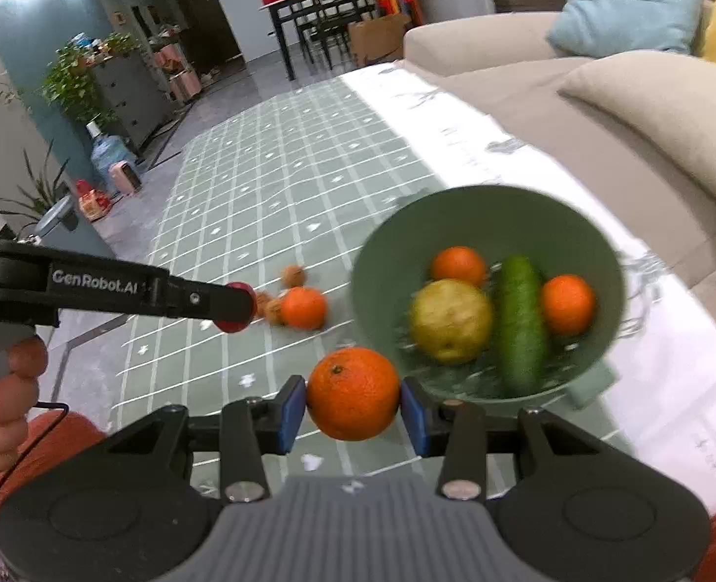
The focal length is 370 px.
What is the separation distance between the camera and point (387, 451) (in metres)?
0.250

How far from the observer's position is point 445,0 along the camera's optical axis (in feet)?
6.293

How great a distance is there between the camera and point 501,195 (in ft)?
0.949

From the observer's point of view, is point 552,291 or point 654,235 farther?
point 654,235

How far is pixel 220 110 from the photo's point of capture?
9.204 ft

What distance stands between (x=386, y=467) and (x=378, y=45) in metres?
2.661

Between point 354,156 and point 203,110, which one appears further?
point 203,110

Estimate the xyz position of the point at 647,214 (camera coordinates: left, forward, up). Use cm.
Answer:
(-34.4, 33.0, 9.2)

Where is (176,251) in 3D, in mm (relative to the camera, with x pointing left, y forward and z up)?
(282, 521, 62)

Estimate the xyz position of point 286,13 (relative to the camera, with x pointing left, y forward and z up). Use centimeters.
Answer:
(66.1, 267.7, 260.1)

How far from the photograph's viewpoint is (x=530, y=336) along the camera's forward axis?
22.8 cm

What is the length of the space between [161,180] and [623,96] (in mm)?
2329

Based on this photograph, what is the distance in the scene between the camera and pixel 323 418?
128 mm

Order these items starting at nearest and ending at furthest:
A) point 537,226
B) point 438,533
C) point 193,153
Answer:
1. point 438,533
2. point 537,226
3. point 193,153

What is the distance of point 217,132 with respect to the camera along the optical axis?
0.890 metres

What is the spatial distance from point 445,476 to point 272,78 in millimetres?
3777

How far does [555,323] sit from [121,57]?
3.770 m

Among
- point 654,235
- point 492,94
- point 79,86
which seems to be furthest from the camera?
point 79,86

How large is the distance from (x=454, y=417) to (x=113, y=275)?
113 millimetres

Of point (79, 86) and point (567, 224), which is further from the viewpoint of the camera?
point (79, 86)

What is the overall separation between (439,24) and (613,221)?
2.844 ft

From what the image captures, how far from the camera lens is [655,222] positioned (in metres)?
0.322

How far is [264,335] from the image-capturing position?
359mm
